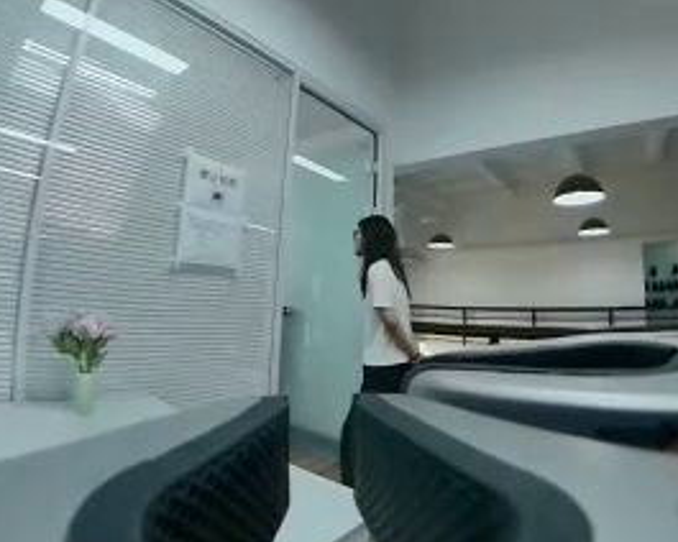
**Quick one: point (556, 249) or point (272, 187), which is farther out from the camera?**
Point (556, 249)

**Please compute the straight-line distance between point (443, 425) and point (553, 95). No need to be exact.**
~2.7 m

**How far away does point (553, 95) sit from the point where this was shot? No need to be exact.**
~2.1 m

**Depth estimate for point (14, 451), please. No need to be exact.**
~0.7 m

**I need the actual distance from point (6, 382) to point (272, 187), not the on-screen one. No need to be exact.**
~1.4 m

